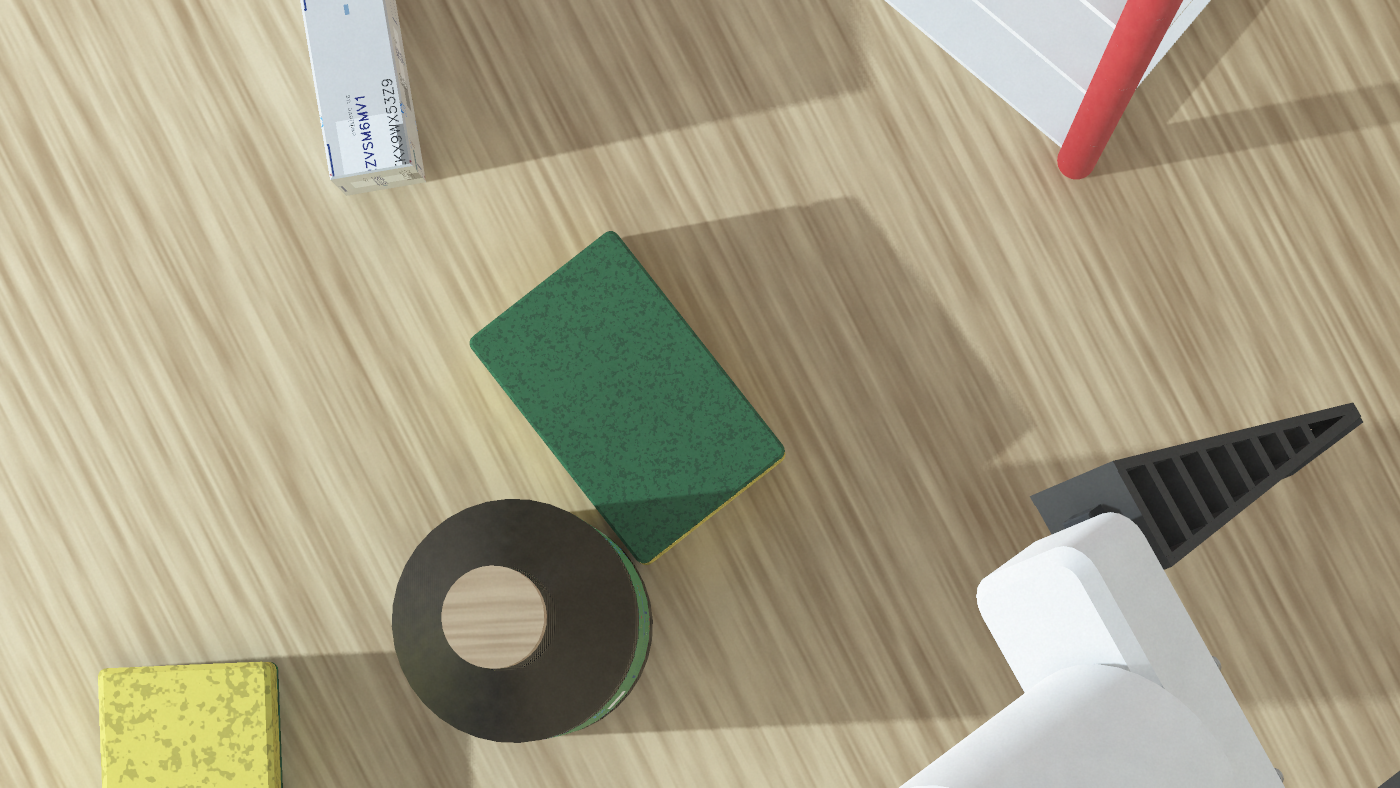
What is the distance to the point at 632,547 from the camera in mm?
1976

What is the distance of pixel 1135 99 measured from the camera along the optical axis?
2016 millimetres

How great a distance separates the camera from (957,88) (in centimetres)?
201.7

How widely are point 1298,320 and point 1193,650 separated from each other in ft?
1.618

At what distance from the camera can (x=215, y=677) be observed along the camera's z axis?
6.497ft

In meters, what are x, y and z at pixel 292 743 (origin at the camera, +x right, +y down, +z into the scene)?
(-0.140, 0.120, 2.011)

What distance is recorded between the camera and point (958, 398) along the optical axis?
6.602 ft

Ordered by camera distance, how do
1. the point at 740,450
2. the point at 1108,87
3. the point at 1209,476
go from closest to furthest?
the point at 1209,476 → the point at 1108,87 → the point at 740,450

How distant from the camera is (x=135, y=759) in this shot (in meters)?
1.980

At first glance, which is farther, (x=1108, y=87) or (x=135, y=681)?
(x=135, y=681)

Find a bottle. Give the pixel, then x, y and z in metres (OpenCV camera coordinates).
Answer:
(520, 622), at (-0.052, 0.067, 1.711)

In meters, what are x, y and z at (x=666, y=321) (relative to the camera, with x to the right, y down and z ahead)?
(-0.011, -0.024, 1.979)

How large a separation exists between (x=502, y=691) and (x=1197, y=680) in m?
0.320

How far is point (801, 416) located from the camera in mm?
2013

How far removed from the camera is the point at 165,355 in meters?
2.019

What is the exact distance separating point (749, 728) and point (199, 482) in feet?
0.679

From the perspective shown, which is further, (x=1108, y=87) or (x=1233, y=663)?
(x=1233, y=663)

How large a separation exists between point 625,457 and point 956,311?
0.422ft
